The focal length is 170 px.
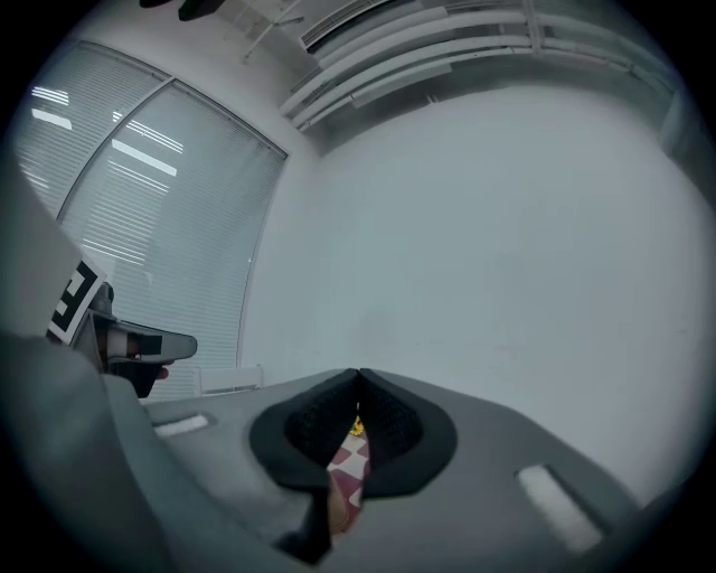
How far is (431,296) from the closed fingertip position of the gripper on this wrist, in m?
0.554

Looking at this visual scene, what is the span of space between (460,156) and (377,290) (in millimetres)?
782

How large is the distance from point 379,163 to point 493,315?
1005mm

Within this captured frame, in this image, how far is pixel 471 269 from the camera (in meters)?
0.536

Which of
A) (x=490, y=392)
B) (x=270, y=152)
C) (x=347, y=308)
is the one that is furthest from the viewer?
(x=270, y=152)

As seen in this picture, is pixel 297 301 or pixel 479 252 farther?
pixel 297 301

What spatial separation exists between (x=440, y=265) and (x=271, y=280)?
90.5 cm

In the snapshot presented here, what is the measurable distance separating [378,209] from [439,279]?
0.472m

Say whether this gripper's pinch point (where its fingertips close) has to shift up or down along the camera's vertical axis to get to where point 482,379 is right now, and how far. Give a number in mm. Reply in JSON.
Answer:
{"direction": "down", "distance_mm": 247}

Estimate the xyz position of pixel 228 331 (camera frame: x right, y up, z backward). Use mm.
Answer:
(-684, -237, -737)

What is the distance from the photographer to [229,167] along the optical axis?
0.735 metres

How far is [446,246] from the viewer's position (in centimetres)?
60.0

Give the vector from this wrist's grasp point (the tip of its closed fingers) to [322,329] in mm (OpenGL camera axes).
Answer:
(-179, -163, -710)

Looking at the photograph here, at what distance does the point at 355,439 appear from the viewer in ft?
1.348

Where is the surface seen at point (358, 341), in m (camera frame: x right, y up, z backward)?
(-0.007, -0.237, -0.700)

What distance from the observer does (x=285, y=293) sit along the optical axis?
103.8 cm

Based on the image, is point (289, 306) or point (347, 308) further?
point (289, 306)

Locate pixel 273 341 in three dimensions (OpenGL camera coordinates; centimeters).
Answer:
(-51.6, -33.1, -91.8)

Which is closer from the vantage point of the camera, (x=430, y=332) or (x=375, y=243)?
(x=430, y=332)

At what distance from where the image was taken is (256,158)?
2.871ft

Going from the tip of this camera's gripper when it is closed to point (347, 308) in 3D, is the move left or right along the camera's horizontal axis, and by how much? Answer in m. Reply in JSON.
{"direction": "left", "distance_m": 0.052}

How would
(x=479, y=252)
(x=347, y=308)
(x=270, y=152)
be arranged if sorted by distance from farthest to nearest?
(x=270, y=152) > (x=347, y=308) > (x=479, y=252)

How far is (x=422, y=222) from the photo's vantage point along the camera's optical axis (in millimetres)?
677

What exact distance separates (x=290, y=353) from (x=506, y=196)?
130.1cm

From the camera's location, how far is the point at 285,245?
41.24 inches

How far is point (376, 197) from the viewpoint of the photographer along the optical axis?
84.6cm

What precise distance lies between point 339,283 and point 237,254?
1.958ft
